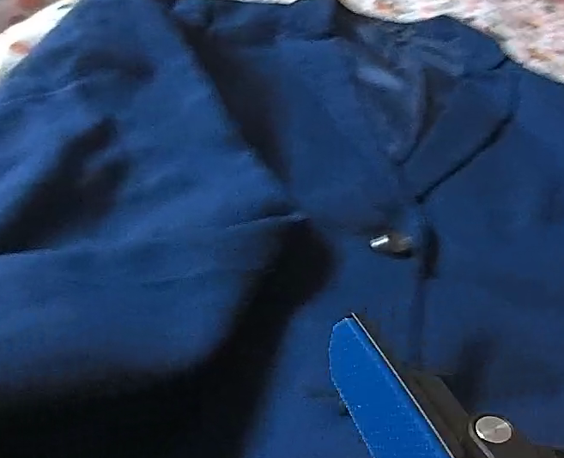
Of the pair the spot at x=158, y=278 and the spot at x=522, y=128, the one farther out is the spot at x=522, y=128.
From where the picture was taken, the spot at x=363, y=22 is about 53 cm away.
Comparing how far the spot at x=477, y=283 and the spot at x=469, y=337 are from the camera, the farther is the spot at x=477, y=283.
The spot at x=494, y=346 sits 22 cm from the camera.
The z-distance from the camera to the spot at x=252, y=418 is 18 cm.
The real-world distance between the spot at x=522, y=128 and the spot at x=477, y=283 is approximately 22 cm.
